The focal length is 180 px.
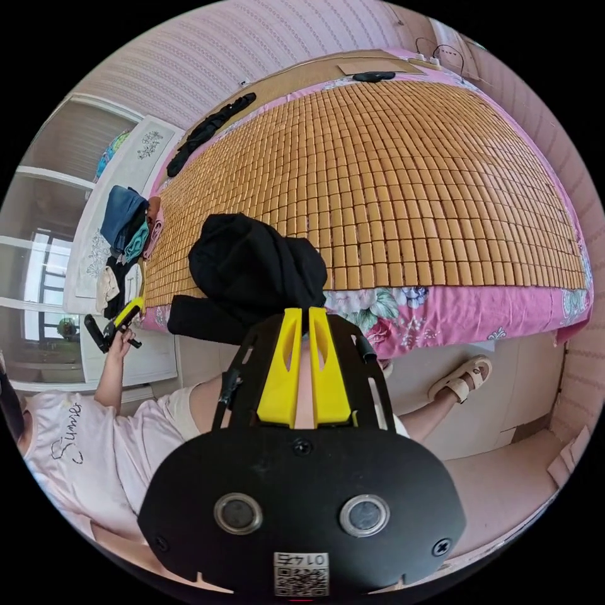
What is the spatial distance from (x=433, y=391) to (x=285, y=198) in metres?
0.917

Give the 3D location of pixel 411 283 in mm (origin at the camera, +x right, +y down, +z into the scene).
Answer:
(179, -42, 261)

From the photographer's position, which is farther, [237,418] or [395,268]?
[395,268]

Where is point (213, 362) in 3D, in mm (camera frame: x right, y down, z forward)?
(-714, 423, 1255)

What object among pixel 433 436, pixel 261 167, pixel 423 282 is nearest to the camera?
pixel 423 282

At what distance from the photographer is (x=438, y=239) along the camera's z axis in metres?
0.243

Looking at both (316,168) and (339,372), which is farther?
(316,168)

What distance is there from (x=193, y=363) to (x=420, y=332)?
172.9cm

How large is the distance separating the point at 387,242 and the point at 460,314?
179 millimetres

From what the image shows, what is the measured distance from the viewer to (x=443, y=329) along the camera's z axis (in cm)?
24.6

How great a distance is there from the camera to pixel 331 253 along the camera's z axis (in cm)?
32.5

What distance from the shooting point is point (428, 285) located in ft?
0.821

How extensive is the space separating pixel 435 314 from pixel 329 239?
23.8 cm

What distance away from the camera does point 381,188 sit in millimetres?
287

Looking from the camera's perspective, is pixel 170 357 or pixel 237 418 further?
pixel 170 357

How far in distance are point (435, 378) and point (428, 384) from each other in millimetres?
43

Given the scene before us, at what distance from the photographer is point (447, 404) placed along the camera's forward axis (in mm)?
456

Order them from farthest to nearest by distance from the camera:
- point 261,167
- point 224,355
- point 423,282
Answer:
point 224,355, point 261,167, point 423,282

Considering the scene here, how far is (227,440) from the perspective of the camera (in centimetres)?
4.4

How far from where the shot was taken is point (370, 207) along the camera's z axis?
0.295 m

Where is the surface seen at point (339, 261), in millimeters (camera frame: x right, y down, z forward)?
(66, -88, 317)

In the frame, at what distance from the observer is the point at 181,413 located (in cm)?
28.5

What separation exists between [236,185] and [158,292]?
1.878ft
